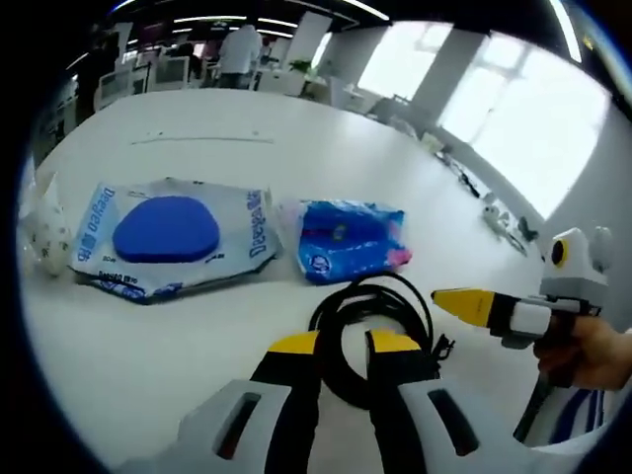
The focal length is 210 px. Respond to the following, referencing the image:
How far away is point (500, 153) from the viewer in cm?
146.7

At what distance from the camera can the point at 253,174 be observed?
252 mm

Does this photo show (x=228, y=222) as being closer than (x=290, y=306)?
No

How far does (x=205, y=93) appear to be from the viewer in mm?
497

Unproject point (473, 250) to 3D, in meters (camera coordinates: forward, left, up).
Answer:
(0.351, -0.270, -0.012)

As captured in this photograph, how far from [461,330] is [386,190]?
10.34 inches

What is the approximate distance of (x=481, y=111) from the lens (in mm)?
1506

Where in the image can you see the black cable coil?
[369, 322]

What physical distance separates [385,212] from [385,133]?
0.721 metres

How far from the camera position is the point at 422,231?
1.019ft

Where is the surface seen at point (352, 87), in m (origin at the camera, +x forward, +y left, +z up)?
(2.498, -0.231, 2.343)

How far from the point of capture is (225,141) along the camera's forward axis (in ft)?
0.947

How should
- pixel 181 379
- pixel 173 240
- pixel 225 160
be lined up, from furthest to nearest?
pixel 225 160 > pixel 173 240 > pixel 181 379

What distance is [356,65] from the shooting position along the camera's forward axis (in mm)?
3204

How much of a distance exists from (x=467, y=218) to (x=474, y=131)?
200.1cm

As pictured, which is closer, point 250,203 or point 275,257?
point 275,257

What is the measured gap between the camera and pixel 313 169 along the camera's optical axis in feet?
1.033

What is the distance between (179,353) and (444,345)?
22.3 centimetres
